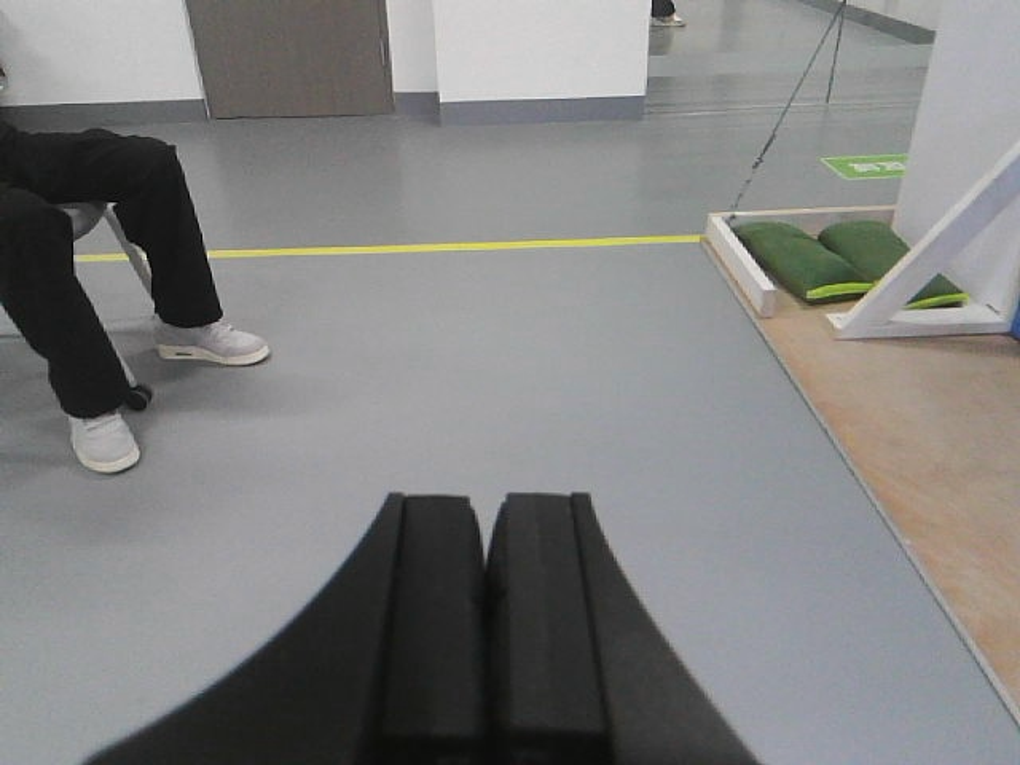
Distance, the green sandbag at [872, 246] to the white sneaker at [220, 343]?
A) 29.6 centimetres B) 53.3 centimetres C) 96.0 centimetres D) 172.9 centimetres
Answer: D
